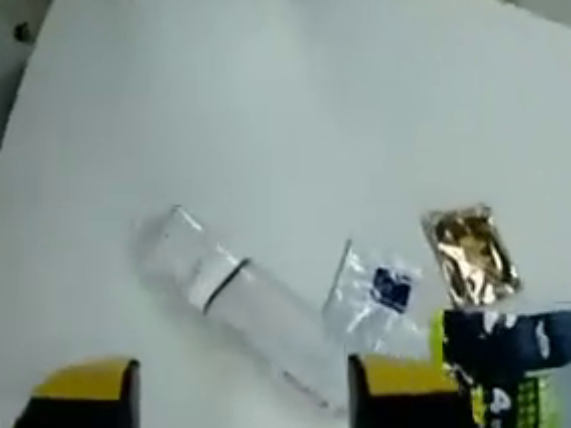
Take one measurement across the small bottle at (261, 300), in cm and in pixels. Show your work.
Real size ~ 2.8 cm
Opposite edges: (236, 335), (277, 280)
Apparent size = sqrt((277 - 236)**2 + (335 - 280)**2) = 69 px
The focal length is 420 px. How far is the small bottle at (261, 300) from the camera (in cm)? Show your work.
Depth = focal length * real size / apparent size = 420 * 2.8 / 69 = 17.0 cm
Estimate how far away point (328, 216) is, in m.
0.23
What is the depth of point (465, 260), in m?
0.23
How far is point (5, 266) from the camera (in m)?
0.17
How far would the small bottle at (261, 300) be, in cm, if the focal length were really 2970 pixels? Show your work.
Depth = focal length * real size / apparent size = 2970 * 2.8 / 69 = 120.5 cm
